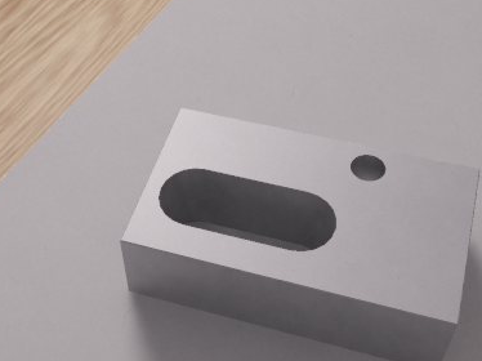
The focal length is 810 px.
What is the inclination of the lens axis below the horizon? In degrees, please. 50
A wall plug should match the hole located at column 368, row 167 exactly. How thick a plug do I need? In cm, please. 1.7
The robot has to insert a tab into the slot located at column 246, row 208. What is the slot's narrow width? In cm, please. 3.7
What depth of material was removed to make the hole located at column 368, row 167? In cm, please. 0.8
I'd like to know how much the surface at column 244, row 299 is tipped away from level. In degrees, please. 90
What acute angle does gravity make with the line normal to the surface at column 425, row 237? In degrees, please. 0
